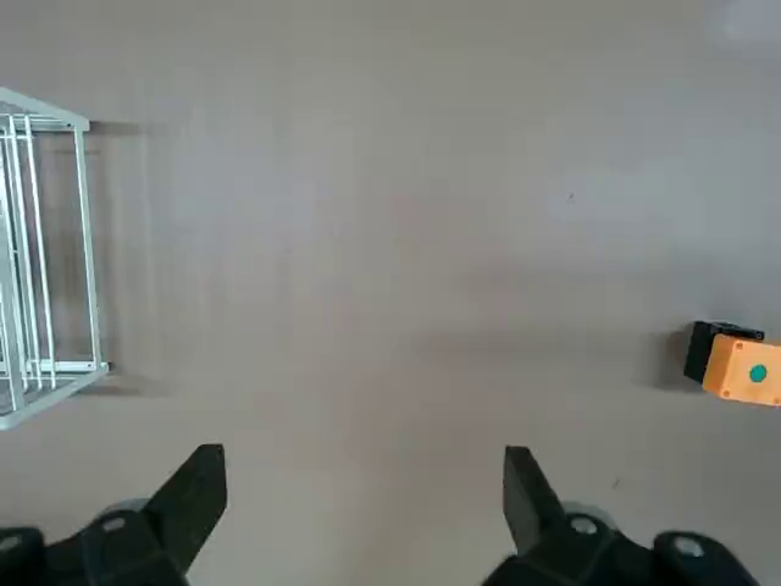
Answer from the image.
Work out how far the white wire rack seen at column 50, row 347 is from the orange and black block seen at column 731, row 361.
around 32.3 inches
